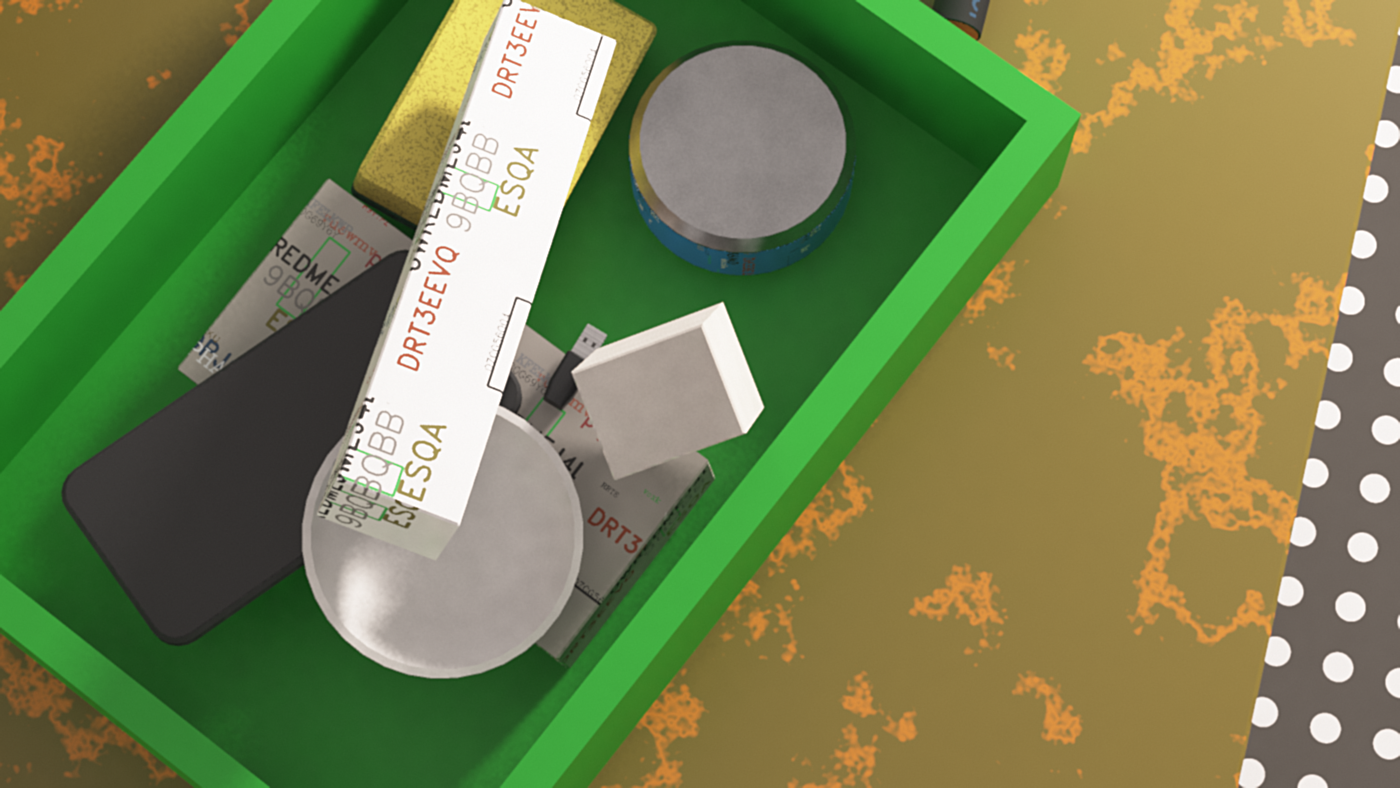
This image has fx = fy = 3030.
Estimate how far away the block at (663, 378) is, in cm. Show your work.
Real span ≈ 4.6 cm
Edge pixels: (645, 331), (691, 452)
Apparent span = √((691 - 645)² + (452 - 331)²) = 129 px
Depth = focal length · real span / apparent span = 3030 · 4.6 / 129 = 108.0 cm
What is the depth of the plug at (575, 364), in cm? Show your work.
Real span ≈ 3.2 cm
Edge pixels: (552, 404), (597, 329)
Apparent span = √((597 - 552)² + (404 - 329)²) = 87 px
Depth = focal length · real span / apparent span = 3030 · 3.2 / 87 = 111.4 cm
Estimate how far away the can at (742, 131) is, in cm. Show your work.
Real span ≈ 8.8 cm
Edge pixels: (742, 40), (742, 274)
Apparent span = 274 - 40 = 234 px
Depth = focal length · real span / apparent span = 3030 · 8.8 / 234 = 113.9 cm
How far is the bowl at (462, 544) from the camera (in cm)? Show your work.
Real span ≈ 9.8 cm
Edge pixels: (307, 573), (582, 522)
Apparent span = √((582 - 307)² + (573 - 522)²) = 280 px
Depth = focal length · real span / apparent span = 3030 · 9.8 / 280 = 106.1 cm
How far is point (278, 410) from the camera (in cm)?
108.2
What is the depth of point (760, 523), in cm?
105.4
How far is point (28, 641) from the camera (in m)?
1.041
